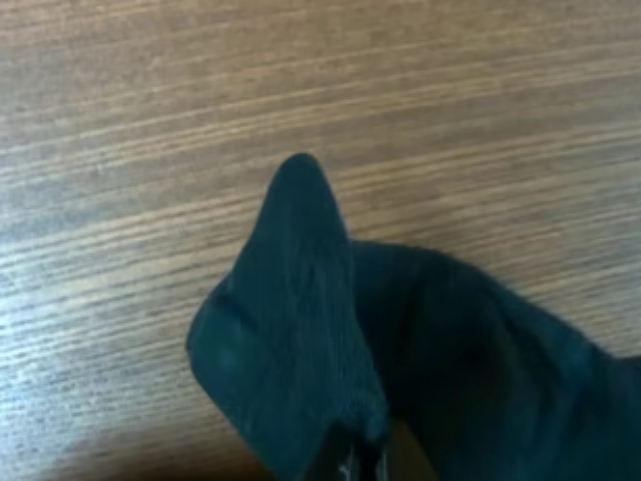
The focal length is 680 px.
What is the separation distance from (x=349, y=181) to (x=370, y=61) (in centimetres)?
3.6

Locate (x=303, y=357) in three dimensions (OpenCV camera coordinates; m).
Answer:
(-0.004, 0.029, 0.171)

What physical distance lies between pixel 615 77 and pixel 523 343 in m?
0.09

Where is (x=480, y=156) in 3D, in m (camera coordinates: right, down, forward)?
(0.047, -0.025, 0.193)

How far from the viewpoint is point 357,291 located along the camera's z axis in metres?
0.18

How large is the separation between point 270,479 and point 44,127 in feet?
0.37

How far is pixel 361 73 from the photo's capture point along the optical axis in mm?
194

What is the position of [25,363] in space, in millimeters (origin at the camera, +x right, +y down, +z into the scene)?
(-76, 32, 184)

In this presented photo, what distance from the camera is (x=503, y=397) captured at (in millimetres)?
183

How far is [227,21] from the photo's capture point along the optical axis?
19.4 centimetres

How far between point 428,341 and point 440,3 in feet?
0.33

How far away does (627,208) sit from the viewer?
0.635ft

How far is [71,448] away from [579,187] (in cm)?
15.8

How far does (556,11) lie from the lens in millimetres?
198

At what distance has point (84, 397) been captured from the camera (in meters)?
0.18

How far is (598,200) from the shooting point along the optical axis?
0.19 m

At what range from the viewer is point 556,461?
7.23 inches
